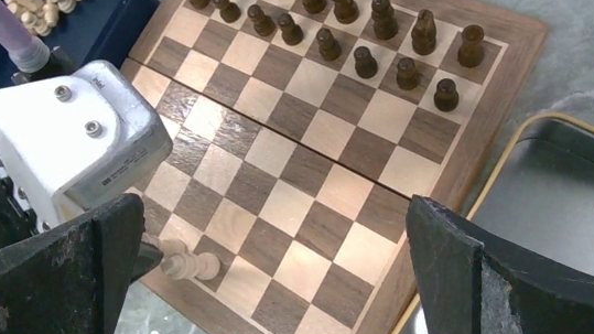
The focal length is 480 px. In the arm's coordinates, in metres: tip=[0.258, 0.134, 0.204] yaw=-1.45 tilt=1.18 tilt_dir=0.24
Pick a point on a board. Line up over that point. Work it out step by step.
Board: at (311, 146)
Spot straight below the gripper: (363, 252)
Offset right in the image ≈ -0.032 m
Offset up in the image ≈ 0.073 m
Image right, in the arm's axes = (cos(yaw), sin(yaw)) = (cos(-1.45), sin(-1.45)) = (0.121, -0.993)
Image up, in the arm's axes = (-sin(yaw), cos(yaw)) = (0.993, 0.121)
Move = offset right * image right + offset up * image up = -0.032 * (0.121, -0.993) + 0.073 * (0.993, 0.121) = (0.069, 0.041) m
Goal = tip + move = (0.258, 0.134) + (0.069, 0.041) = (0.327, 0.175) m
Length of the move = sqrt(0.069^2 + 0.041^2) = 0.080 m
Lined up to begin with (within 0.02 m)? 0.080 >= 0.02, so no
